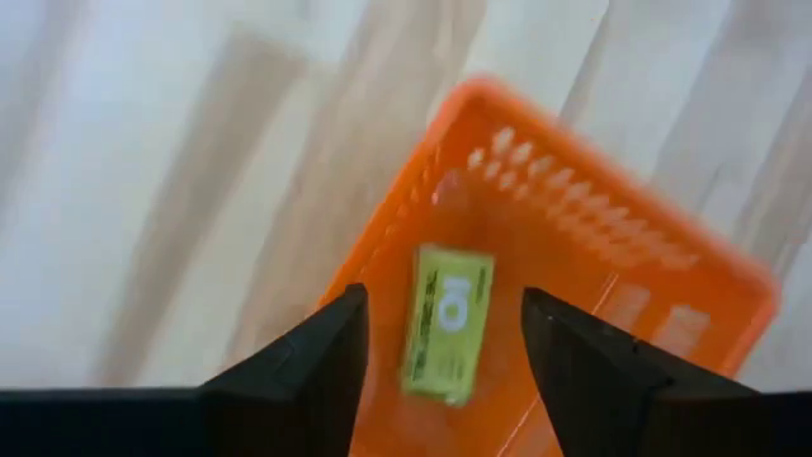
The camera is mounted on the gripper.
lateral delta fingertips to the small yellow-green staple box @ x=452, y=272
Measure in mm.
4 millimetres right
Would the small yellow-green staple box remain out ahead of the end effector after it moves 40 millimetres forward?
no
